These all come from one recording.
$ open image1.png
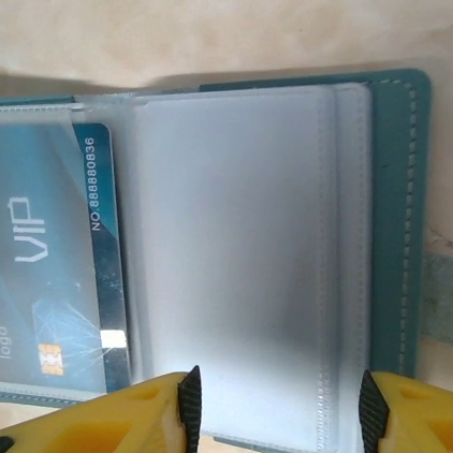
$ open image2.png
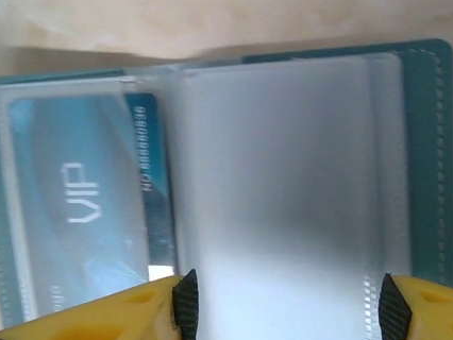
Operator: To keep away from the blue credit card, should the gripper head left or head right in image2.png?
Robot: right
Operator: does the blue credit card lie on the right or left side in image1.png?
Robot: left
